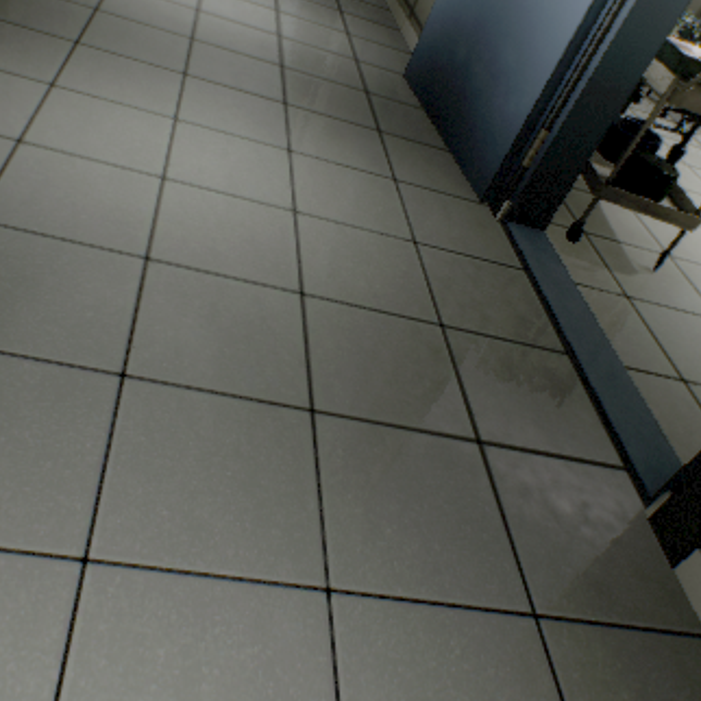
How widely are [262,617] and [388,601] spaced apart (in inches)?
11.4

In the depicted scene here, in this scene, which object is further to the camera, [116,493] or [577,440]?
[577,440]

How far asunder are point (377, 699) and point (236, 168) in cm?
195

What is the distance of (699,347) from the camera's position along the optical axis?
117 inches

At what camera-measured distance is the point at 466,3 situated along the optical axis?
11.6 feet

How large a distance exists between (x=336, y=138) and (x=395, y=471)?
1.92 m

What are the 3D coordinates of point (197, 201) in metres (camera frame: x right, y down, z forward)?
(-0.55, -0.53, 2.40)

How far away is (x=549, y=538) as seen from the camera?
6.13ft

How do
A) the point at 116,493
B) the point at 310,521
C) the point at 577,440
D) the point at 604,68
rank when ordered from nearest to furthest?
1. the point at 116,493
2. the point at 310,521
3. the point at 577,440
4. the point at 604,68

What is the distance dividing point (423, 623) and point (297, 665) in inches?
12.1

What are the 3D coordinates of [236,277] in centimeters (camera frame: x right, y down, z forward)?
(-37, -24, 217)

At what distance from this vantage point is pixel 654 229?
381 cm

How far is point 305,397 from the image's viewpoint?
1903 mm

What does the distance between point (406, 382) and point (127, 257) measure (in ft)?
3.00

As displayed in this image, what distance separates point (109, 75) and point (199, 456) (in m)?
2.03

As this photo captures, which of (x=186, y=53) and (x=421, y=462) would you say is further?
(x=186, y=53)

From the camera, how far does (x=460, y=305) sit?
2.53m

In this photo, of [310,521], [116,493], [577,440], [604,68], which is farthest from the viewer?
[604,68]

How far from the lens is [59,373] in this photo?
164cm

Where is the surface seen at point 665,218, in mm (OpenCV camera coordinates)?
(1387, -599, 3174)

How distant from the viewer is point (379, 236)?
2.69 meters

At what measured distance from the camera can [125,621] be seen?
4.28 ft
